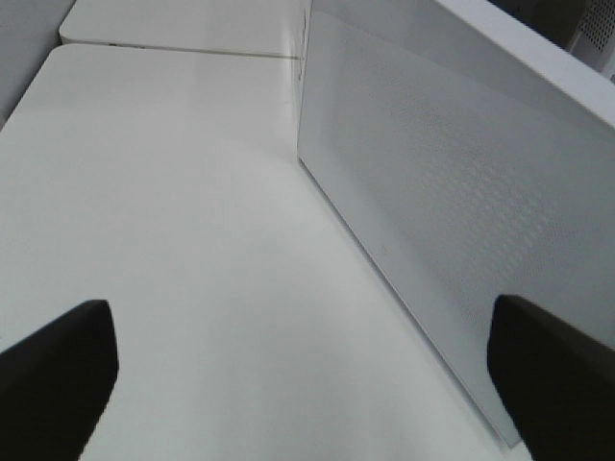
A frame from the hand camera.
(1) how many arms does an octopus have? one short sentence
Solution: an octopus has eight arms.
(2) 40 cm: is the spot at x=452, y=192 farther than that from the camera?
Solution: No.
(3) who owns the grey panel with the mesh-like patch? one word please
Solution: unknown
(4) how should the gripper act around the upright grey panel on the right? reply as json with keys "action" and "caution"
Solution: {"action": "move slowly alongside it", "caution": "avoid bumping or scraping the panel"}
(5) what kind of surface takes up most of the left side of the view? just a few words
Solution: a smooth, plain white surface
